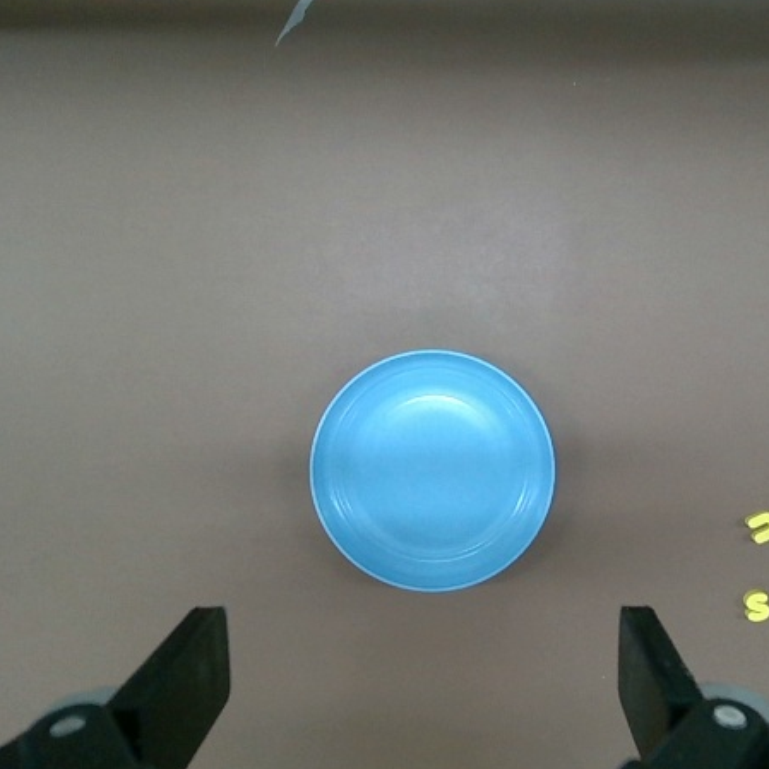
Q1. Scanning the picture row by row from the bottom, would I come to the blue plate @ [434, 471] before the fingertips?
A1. No

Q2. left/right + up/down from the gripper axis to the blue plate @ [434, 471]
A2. Left: 1.8 centimetres; down: 5.7 centimetres

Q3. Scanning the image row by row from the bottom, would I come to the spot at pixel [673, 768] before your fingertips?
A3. Yes

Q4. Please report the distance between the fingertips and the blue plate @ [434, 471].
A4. Approx. 39.5 centimetres

